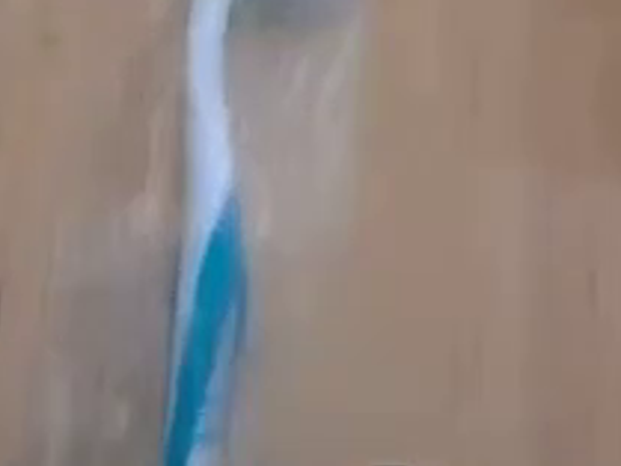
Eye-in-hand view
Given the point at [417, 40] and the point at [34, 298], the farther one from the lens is the point at [417, 40].
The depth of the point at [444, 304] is one hundred thirty-five millimetres.
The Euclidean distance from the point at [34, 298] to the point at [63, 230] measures ten millimetres.
